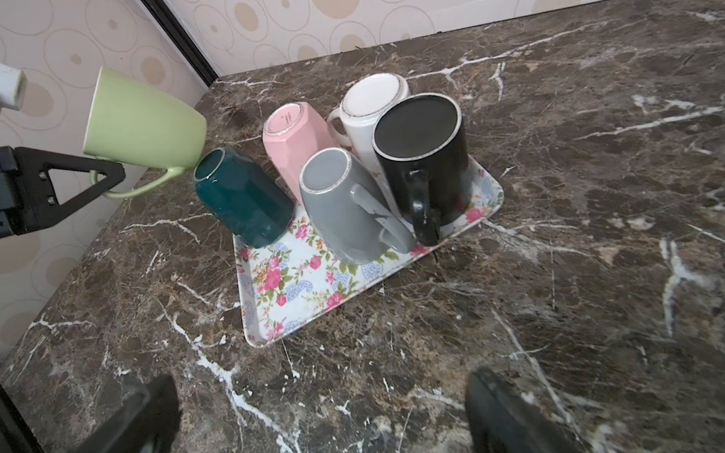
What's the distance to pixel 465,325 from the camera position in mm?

about 291 mm

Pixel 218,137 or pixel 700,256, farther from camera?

pixel 218,137

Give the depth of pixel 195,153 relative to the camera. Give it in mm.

about 335 mm

